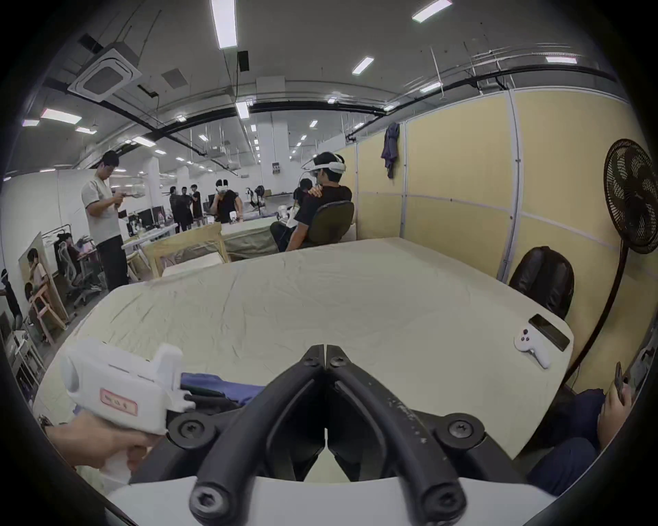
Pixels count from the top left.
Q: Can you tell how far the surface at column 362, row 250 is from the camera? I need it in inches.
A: 40
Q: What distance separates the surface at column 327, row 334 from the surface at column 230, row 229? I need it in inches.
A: 77
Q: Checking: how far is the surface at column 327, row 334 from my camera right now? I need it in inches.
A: 18
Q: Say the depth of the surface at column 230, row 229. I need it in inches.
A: 78
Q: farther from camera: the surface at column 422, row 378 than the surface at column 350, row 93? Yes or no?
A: No
